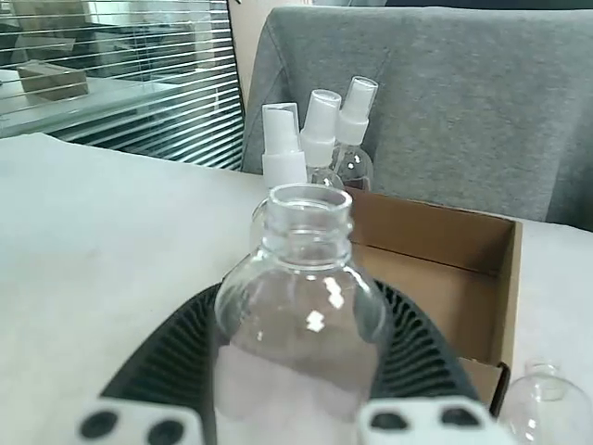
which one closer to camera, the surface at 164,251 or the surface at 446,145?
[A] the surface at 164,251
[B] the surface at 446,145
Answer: A
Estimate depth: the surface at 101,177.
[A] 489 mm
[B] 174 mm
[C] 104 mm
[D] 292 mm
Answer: A
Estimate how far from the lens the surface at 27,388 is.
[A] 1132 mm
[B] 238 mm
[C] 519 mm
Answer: B
